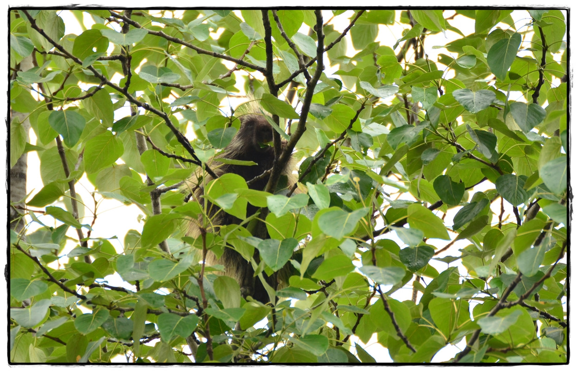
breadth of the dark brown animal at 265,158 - 28.4 cm
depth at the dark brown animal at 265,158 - 234.7 cm
